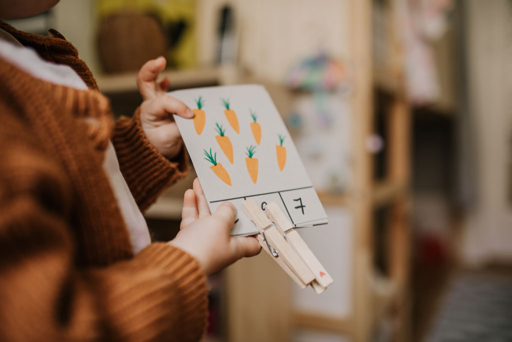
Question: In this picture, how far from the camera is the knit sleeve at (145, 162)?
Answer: 467 millimetres

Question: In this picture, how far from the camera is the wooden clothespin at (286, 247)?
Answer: 389 millimetres

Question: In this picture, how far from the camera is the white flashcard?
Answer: 431 millimetres

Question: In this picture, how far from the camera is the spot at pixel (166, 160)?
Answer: 471 millimetres

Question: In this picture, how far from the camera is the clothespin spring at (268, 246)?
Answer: 396 millimetres

